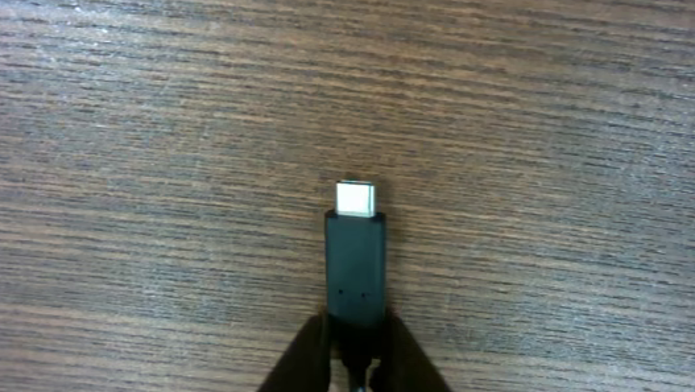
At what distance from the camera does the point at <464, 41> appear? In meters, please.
0.078
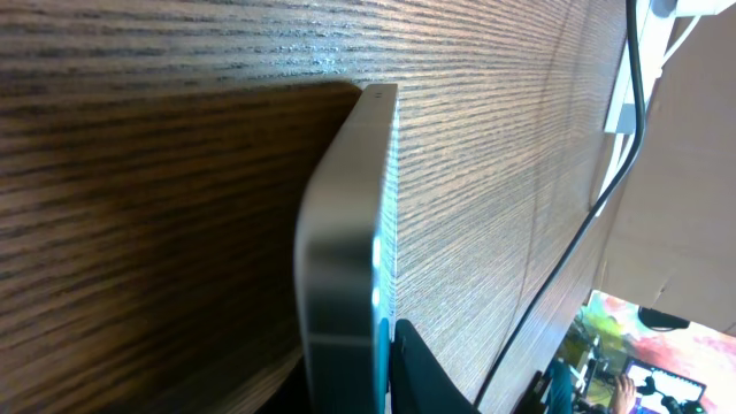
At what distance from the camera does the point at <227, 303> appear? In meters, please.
0.078
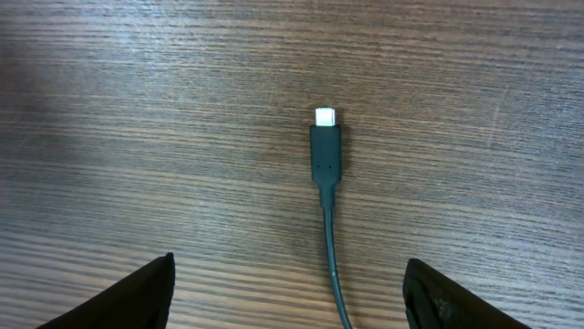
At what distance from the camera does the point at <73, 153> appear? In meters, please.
0.141
